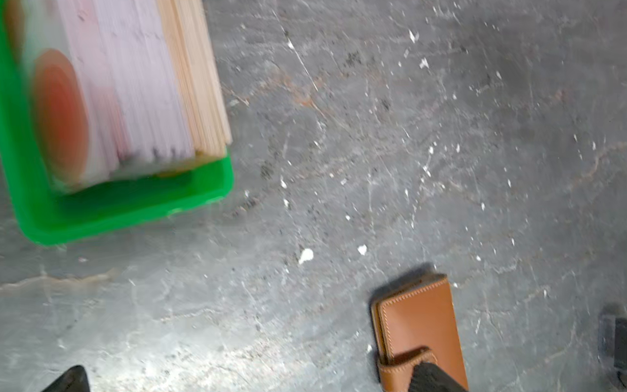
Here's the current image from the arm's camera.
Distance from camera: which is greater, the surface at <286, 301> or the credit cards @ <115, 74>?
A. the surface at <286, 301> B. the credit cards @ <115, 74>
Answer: A
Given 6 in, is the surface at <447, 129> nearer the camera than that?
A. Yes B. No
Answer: B
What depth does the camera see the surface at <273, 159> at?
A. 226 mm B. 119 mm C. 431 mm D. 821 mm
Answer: A
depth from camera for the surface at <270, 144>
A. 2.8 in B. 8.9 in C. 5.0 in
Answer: B
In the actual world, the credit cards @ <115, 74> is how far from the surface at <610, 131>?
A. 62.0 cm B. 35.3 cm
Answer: A
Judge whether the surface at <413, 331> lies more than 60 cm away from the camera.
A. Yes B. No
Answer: B
